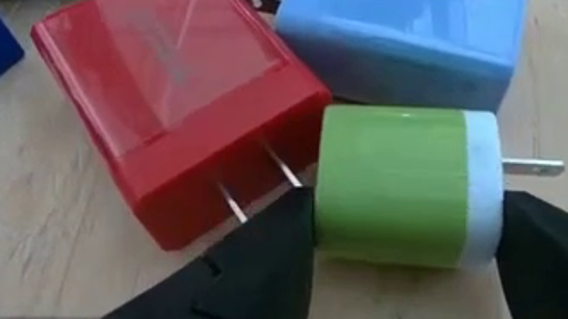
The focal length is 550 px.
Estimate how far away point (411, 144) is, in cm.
10.0
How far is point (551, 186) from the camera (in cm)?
13.1
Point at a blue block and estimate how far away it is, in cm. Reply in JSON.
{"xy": [405, 2], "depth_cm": 12.6}
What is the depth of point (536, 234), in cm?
8.5
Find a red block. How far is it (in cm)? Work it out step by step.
Pixel: (188, 86)
Opposite edges: (96, 144), (272, 31)
Size in pixels = √((272 − 96)² + (144 − 31)²) = 209 px
Real size ≈ 4.3 cm
Depth = focal length × real size / size in pixels = 550 × 4.3 / 209 = 11.3 cm
